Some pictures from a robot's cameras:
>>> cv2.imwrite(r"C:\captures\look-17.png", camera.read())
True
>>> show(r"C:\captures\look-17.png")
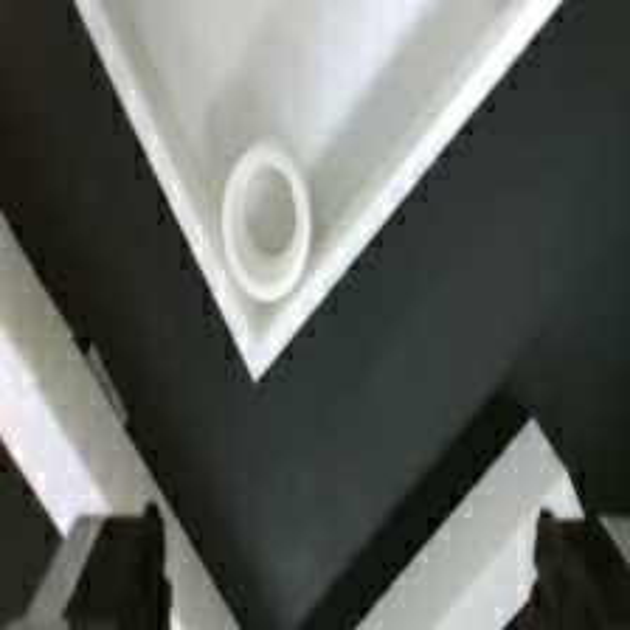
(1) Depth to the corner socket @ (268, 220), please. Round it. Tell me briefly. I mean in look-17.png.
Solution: About 0.19 meters from the camera.
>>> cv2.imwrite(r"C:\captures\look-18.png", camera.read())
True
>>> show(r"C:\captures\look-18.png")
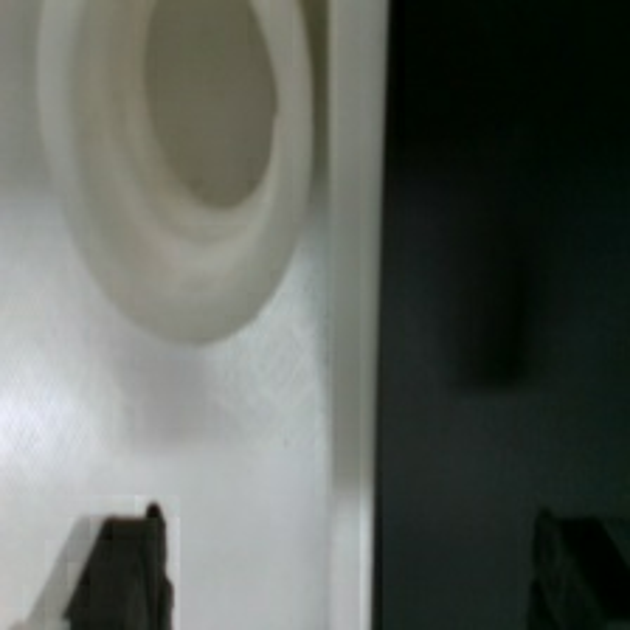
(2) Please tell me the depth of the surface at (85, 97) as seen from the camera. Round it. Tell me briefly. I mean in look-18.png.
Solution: The camera is 0.08 meters from the surface at (85, 97).
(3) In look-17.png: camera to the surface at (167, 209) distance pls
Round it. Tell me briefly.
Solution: It's 0.19 meters away.
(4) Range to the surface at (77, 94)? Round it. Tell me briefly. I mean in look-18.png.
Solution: It's about 0.08 meters away.
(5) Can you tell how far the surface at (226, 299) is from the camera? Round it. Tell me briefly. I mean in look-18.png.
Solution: About 0.09 meters from the camera.
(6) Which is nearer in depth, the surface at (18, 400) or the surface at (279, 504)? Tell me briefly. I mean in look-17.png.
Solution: the surface at (18, 400)
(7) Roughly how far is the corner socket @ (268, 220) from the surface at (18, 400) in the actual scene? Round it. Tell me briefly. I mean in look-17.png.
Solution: ~0.10 meters
